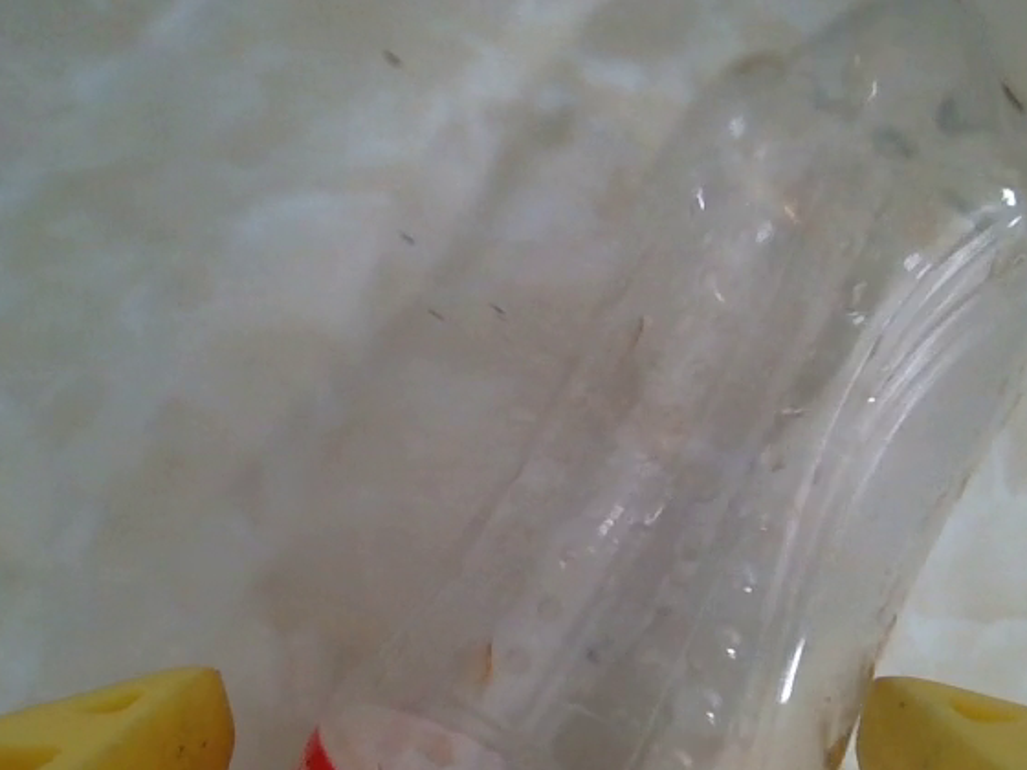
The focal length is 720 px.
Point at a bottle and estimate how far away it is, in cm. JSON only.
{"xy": [618, 697], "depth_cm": 12.0}
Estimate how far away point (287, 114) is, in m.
0.147
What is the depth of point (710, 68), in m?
0.150
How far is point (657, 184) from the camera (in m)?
0.145
